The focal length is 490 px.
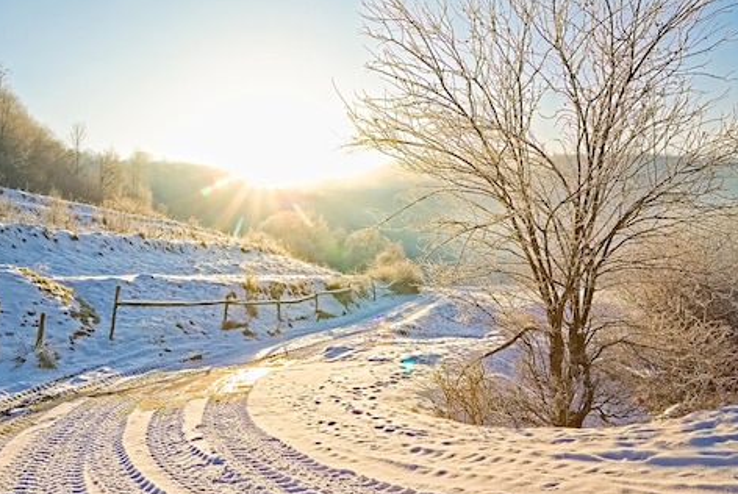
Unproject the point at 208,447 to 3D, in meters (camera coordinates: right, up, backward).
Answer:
(-1.69, -2.11, -5.06)

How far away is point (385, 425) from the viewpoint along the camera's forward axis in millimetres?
5649

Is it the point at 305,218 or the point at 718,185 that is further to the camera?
the point at 305,218

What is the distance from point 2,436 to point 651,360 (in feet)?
28.7

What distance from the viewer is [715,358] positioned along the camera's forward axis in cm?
814

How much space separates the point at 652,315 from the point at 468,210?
358cm

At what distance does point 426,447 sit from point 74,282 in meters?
14.0

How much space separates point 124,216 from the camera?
91.4 ft

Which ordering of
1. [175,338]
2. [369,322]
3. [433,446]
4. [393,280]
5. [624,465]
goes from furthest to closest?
1. [393,280]
2. [369,322]
3. [175,338]
4. [433,446]
5. [624,465]

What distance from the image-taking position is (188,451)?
4.99 meters

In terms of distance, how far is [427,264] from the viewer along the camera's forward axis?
7616mm

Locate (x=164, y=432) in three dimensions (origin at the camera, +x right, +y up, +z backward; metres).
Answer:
(-2.47, -2.23, -5.77)

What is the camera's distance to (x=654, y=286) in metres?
8.86

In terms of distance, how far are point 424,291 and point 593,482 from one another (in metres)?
4.83

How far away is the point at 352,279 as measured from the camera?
3254 centimetres

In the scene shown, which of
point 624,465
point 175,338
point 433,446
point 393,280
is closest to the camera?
point 624,465

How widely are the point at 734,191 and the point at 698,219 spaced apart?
0.64 meters

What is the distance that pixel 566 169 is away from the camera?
22.0ft

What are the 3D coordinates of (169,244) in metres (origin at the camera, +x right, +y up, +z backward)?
(-10.20, 0.11, -24.34)

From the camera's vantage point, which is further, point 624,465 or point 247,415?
point 247,415

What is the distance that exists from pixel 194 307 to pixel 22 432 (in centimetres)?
1126

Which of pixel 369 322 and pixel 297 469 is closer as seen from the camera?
pixel 297 469

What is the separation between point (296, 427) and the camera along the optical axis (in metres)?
5.73
